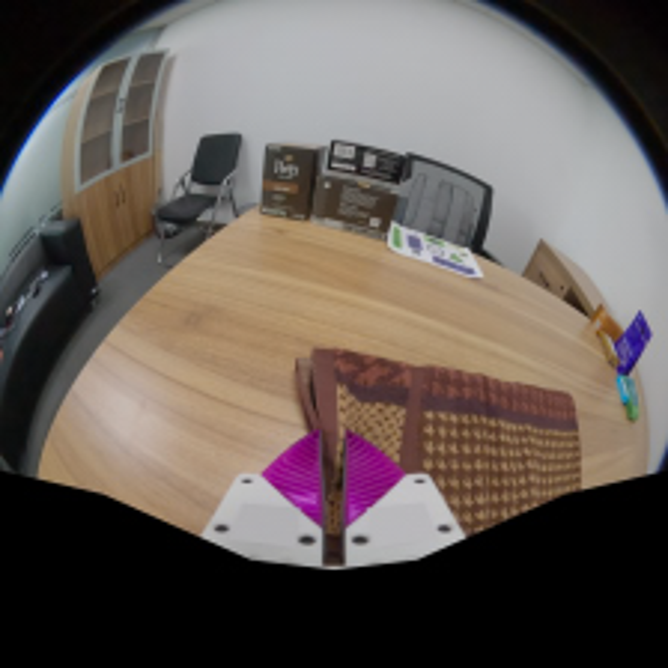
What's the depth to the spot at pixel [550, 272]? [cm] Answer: That's 90.9 cm.
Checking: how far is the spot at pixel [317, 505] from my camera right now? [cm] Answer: 8.3 cm, roughly.
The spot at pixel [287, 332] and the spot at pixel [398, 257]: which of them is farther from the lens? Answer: The spot at pixel [398, 257] is deeper.
